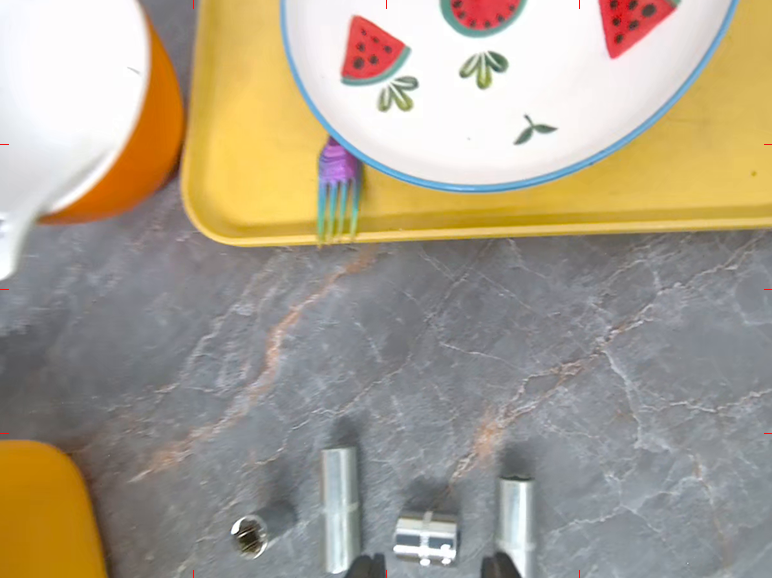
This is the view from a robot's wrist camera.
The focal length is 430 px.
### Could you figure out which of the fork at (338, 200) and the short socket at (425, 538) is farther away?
The fork

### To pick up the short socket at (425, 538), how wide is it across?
1.0 in

